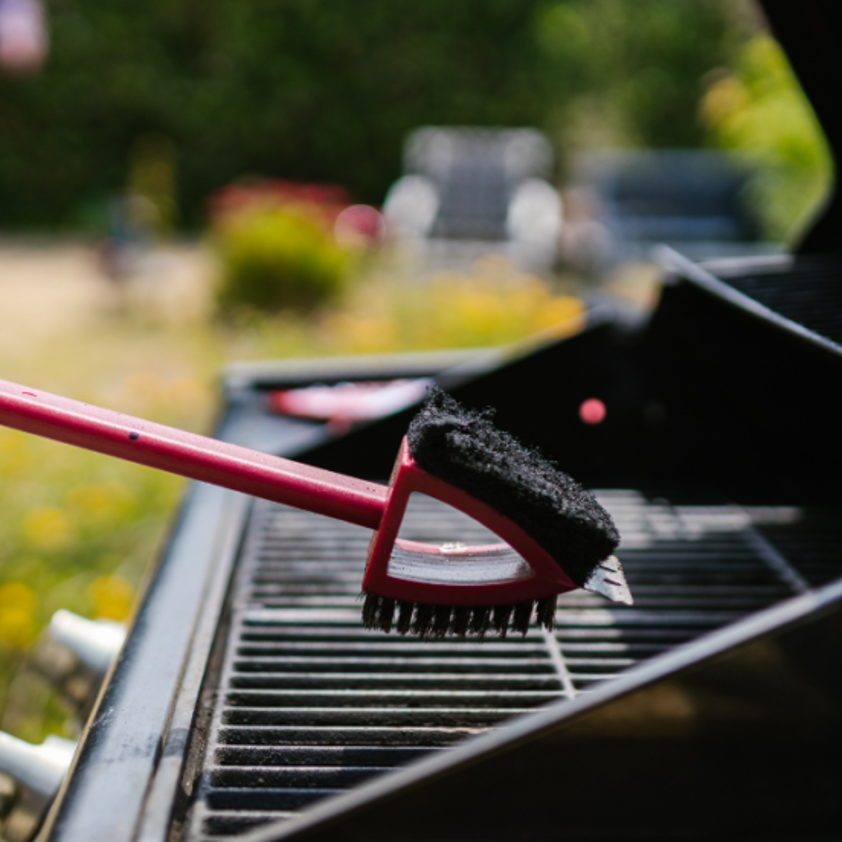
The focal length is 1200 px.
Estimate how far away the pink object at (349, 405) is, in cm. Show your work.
Endpoints: (268, 407), (428, 393)
Actual size ≈ 27.1 cm
Apparent size = √((428 − 268)² + (407 − 393)²) = 161 px
Distance = focal length × actual size ÷ apparent size = 1200 × 27.1 ÷ 161 = 202.0 cm
